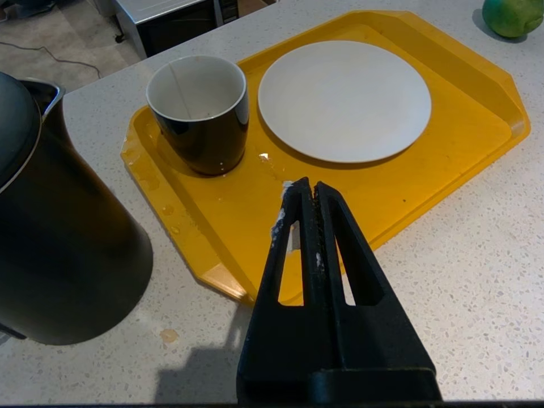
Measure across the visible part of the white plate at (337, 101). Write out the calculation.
Actual span ≈ 20.6 cm
Endpoints: (258, 101), (431, 101)
Apparent span = 431 - 258 = 173 px
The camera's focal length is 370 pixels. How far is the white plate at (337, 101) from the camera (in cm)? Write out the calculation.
Distance from the camera = focal length · actual span / apparent span = 370 · 20.6 / 173 = 44.1 cm
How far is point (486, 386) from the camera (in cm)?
29.4
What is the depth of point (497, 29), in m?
0.513
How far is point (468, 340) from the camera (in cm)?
31.3
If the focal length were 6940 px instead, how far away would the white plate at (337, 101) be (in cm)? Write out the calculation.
Distance from the camera = focal length · actual span / apparent span = 6940 · 20.6 / 173 = 826.4 cm
